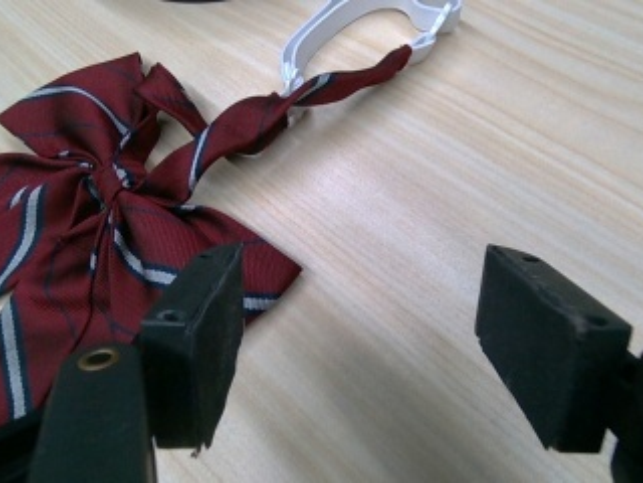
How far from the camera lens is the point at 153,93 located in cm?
14.9

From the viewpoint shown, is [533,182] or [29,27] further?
[29,27]

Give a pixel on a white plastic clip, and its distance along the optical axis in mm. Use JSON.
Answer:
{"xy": [366, 25], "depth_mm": 179}

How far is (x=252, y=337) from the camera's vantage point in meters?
0.13

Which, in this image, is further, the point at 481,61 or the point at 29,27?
the point at 29,27

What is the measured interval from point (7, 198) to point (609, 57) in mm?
228

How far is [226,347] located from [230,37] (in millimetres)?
148

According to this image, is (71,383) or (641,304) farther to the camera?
(641,304)

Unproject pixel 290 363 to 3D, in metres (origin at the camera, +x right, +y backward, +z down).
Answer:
(-0.009, -0.128, 0.036)

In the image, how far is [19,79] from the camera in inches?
7.30

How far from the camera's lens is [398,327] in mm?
129

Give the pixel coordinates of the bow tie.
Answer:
(43,220)

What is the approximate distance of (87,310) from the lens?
138 millimetres

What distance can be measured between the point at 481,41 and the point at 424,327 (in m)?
0.12

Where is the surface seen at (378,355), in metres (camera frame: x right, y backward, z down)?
(0.017, -0.127, 0.033)

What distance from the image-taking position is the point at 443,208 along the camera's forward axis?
14.3 cm

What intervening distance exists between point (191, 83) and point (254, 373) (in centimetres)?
11.7

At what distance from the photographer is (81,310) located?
13.8cm

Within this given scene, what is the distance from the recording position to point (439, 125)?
0.513 ft
